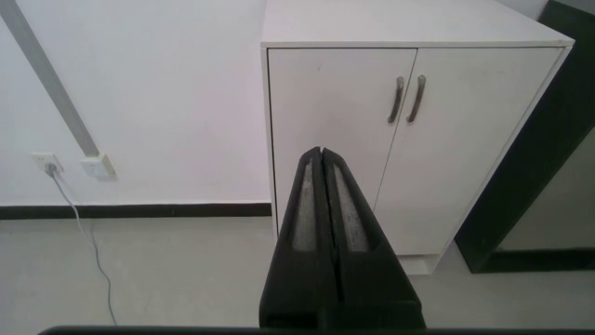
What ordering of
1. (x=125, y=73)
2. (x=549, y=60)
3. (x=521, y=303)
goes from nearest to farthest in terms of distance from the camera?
1. (x=549, y=60)
2. (x=125, y=73)
3. (x=521, y=303)

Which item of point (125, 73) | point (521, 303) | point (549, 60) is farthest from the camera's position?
point (521, 303)

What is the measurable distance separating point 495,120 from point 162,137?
3.014 ft

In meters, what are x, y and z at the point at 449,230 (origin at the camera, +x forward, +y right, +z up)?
(0.895, 0.449, -0.173)

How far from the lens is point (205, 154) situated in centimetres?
103.8

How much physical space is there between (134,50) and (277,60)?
50.2 cm

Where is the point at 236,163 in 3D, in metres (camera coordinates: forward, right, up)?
(1.075, -0.211, 0.028)

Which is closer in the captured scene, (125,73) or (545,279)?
(125,73)

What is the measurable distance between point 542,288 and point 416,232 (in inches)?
23.69

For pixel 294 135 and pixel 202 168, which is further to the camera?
pixel 202 168

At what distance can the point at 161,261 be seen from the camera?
3.663 feet

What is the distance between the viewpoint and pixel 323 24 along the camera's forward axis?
538 millimetres

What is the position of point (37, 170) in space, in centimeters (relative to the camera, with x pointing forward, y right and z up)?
(107.5, -91.8, 0.2)

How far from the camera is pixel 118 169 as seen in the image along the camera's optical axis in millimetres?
1076

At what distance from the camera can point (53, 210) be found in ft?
3.990

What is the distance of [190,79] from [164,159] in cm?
33.6

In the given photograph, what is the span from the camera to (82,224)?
1.230m

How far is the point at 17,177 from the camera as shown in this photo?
109.6 centimetres

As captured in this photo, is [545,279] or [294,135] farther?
[545,279]

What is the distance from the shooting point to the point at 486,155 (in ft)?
2.298

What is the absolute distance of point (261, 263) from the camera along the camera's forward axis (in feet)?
3.661

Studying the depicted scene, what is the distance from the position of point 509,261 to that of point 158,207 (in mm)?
1325

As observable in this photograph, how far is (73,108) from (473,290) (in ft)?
4.679
